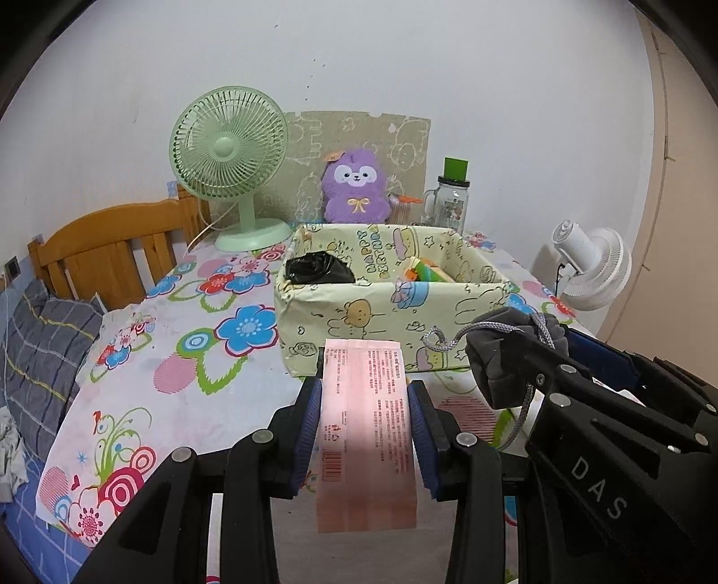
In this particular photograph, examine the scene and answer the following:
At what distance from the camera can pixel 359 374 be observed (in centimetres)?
12.7

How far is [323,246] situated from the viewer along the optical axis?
0.328 meters

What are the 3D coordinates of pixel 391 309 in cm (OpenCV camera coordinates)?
(2.2, -0.3, 20.7)

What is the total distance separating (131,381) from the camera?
21.9 cm

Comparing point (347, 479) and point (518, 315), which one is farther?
point (518, 315)

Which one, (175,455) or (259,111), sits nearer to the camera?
(175,455)

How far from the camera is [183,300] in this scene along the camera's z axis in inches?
13.89

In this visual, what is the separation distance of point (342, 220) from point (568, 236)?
0.612 meters

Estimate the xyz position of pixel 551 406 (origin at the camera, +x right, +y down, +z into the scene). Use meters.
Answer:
(0.050, 0.024, 0.057)

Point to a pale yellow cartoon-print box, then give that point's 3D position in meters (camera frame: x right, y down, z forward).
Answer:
(359, 324), at (-0.002, 0.008, 0.210)

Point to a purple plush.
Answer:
(357, 189)

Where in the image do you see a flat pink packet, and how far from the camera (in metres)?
(366, 431), 0.107 metres

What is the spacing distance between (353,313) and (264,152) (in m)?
0.367

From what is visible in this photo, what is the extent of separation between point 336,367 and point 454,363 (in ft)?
0.531

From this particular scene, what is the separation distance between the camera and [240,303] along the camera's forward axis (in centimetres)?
35.0

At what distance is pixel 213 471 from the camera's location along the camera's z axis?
65 mm

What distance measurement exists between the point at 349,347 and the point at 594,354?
137mm

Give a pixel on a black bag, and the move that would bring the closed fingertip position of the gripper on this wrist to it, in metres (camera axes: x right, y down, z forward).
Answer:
(319, 270), offset (-0.031, -0.067, 0.067)

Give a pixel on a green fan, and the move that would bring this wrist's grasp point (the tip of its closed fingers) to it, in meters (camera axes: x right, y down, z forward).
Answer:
(229, 153), offset (-0.216, -0.296, 0.226)

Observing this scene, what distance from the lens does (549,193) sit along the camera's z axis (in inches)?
26.29

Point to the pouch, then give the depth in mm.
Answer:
(487, 365), 128 mm

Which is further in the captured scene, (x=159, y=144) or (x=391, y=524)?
(x=159, y=144)

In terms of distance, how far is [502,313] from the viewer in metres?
0.138
